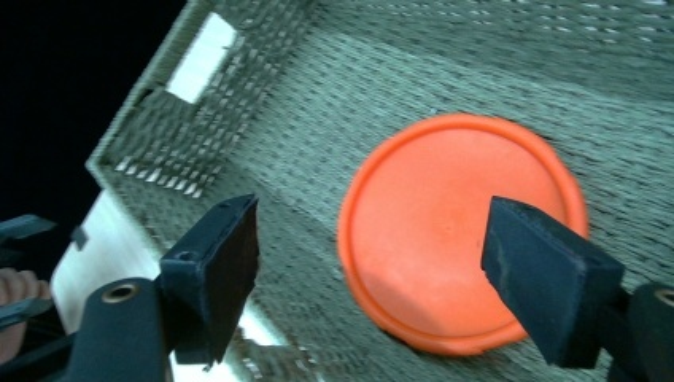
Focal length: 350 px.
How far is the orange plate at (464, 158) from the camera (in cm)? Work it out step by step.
True size ≈ 14.6 cm
Edge pixels: (392, 333), (520, 126)
Size in the image = √((520 - 392)² + (333 - 126)²) = 243 px
Depth = focal length × true size / size in the image = 350 × 14.6 / 243 = 21.0 cm
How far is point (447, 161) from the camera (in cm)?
22.8
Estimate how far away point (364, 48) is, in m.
0.319
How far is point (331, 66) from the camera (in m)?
0.337
